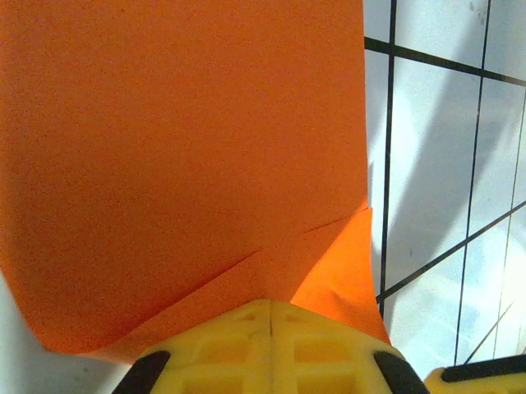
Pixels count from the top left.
Which one is less far from the gripper tips: the white tile at pixel x=436, y=100 or the partly orange paper sheet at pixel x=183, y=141?
a. the white tile b. the partly orange paper sheet

b. the partly orange paper sheet

